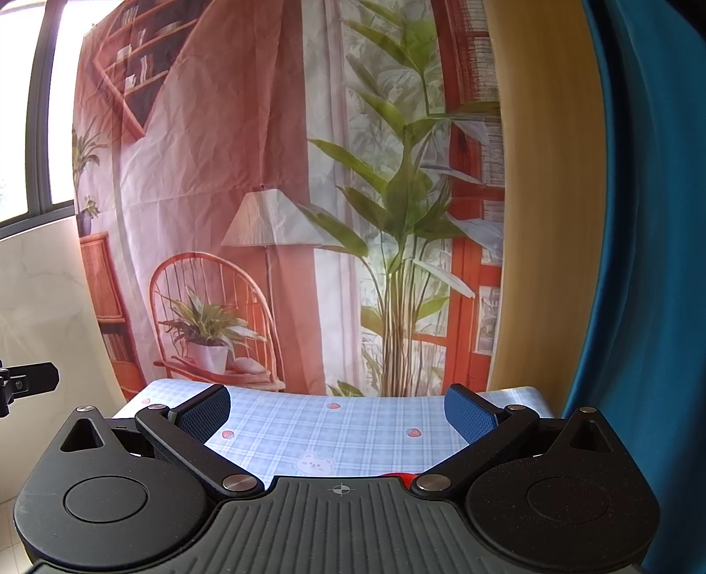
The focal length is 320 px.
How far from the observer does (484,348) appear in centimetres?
66.5

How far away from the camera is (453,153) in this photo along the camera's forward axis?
0.553 m

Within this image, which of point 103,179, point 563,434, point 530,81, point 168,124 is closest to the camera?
point 563,434

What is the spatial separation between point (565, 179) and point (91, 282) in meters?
1.379

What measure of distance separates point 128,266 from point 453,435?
952 mm

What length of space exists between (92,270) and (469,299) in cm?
113.3

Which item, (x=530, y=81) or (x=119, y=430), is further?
(x=530, y=81)

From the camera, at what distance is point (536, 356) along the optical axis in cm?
66.8

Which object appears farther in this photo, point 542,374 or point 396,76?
point 542,374

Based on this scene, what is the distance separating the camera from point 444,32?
1.517 feet

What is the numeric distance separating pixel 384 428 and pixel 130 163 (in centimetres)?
92.3

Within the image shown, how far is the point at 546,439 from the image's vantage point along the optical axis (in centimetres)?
7.8

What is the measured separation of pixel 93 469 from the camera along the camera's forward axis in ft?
0.164

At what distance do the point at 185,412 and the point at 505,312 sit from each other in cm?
68.8

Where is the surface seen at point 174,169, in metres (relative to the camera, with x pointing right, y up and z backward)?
(-0.406, 0.344, -0.699)

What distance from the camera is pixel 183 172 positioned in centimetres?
69.6

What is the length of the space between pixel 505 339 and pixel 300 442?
48.6 cm

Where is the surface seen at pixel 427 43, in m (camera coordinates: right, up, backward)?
(0.178, 0.524, -0.481)

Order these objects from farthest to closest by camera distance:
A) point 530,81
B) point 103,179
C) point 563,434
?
point 103,179, point 530,81, point 563,434

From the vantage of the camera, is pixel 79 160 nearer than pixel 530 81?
No

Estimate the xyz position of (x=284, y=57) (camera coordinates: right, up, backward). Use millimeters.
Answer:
(-112, 532, -549)

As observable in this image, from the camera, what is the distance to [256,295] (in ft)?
2.505

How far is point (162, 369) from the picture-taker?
37.70 inches
